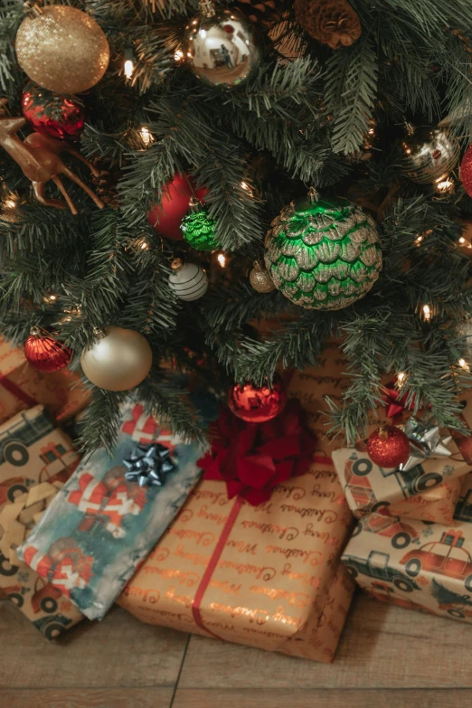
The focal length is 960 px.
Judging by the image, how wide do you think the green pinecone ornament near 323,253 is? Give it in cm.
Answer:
12.4
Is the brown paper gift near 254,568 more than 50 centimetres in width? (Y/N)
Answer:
N.
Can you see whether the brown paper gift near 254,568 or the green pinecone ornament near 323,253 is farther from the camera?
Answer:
brown paper gift
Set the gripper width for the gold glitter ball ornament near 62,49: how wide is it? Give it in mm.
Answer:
92
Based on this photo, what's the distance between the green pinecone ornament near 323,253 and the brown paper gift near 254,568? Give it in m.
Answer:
0.472
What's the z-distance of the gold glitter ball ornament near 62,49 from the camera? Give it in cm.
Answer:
92.0
